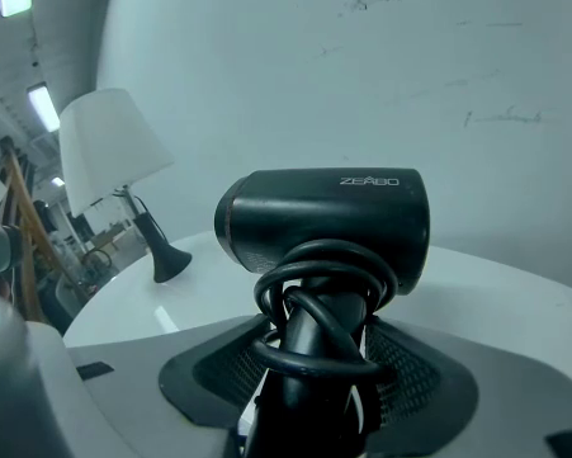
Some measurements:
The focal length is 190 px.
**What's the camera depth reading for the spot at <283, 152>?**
0.311 m.

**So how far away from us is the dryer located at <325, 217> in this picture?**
0.095 m.

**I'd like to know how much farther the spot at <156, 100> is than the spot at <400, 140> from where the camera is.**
0.327 m.

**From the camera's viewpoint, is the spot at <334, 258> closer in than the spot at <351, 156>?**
Yes.

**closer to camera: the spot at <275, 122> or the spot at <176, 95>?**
The spot at <275, 122>.

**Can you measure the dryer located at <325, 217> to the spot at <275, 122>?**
0.256 m.

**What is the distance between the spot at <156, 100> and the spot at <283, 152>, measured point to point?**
0.560 m.

